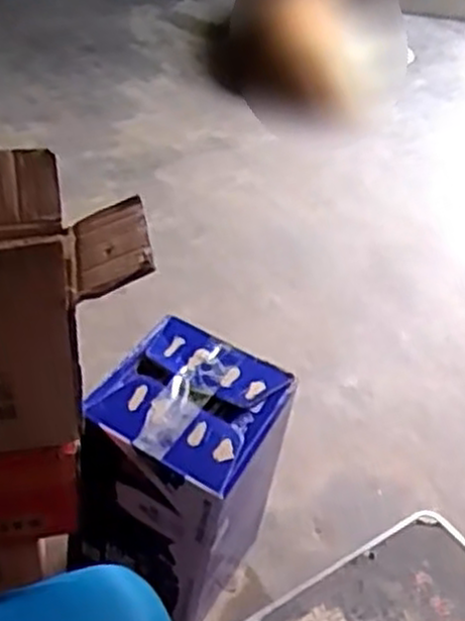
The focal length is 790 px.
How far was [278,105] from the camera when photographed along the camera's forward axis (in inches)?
87.49

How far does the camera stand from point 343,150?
1911 mm

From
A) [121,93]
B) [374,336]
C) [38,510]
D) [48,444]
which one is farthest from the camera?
[121,93]

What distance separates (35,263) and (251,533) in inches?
22.21

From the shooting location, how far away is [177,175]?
1775mm

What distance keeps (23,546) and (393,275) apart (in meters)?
0.98

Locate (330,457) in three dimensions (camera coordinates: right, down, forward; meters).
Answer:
(0.146, 0.220, 1.174)

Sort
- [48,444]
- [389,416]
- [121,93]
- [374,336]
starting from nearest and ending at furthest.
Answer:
[48,444] < [389,416] < [374,336] < [121,93]

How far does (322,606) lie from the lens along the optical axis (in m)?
0.88

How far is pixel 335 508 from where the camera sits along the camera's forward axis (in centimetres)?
109.9

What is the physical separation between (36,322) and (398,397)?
2.680ft

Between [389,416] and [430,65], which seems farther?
[430,65]

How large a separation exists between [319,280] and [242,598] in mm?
682

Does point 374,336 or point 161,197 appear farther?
point 161,197

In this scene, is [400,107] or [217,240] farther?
[400,107]

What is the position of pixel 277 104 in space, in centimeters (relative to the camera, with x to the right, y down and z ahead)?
(12.5, -57.0, 222.4)

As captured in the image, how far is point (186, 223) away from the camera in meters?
1.58

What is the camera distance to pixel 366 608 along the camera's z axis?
879 mm

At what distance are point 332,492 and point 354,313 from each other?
16.14 inches

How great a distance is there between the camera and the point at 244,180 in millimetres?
1717

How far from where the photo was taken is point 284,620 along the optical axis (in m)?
0.86

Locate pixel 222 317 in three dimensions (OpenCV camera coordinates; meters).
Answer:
(-0.018, 0.013, 1.392)

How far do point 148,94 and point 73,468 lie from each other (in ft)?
5.01
